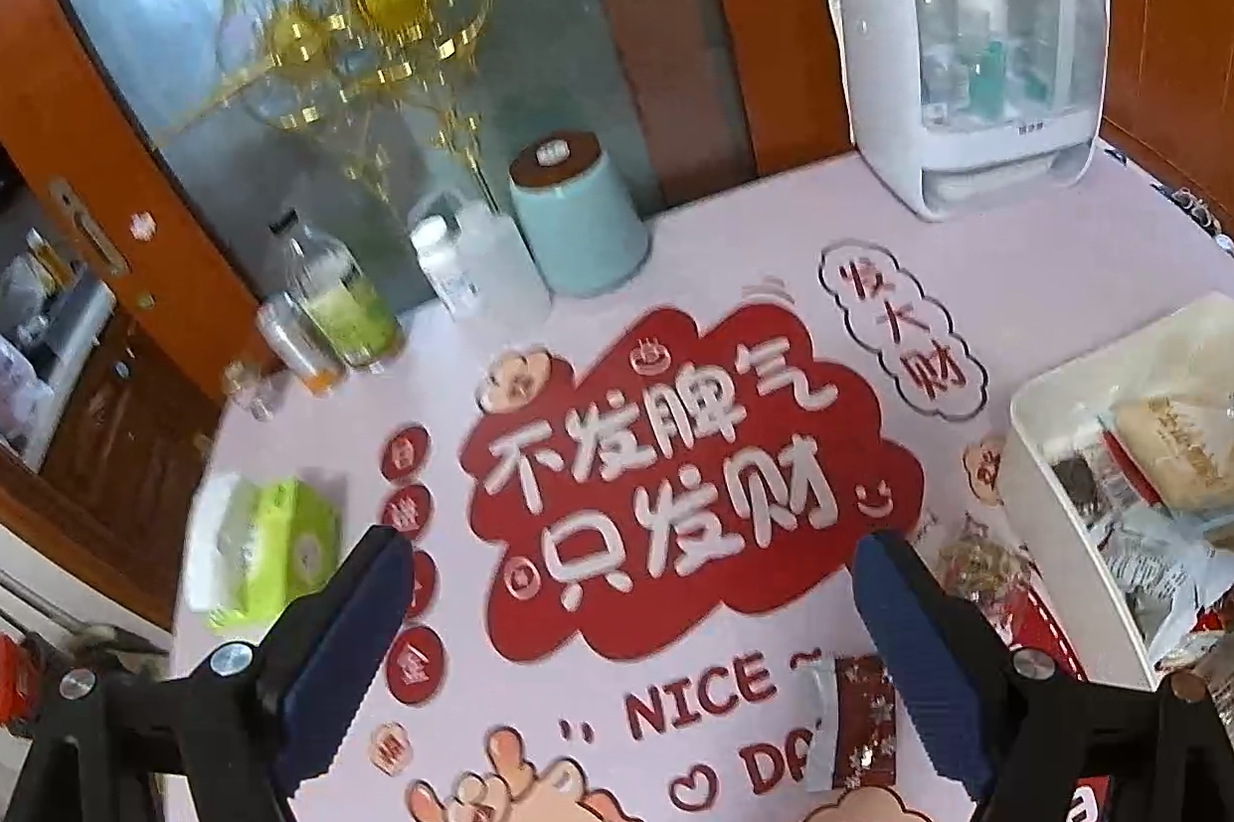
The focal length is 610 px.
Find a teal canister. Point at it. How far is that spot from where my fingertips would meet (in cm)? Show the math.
Where the fingertips would meet: pixel (625, 530), depth ≈ 13.1 cm
Teal canister: pixel (589, 242), depth ≈ 55.7 cm
Forward = object depth − fingertip depth = 55.7 − 13.1 = 42.6 cm
Right of the fingertips ≈ -3.4 cm
Down from the fingertips ≈ -15.4 cm
Straight-line distance = √(forward² + right² + down²) = √(42.6² + (-3.4)² + (-15.4)²) = 45.4 cm
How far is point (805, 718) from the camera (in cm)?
31.0
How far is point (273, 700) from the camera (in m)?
0.064
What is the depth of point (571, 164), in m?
0.524
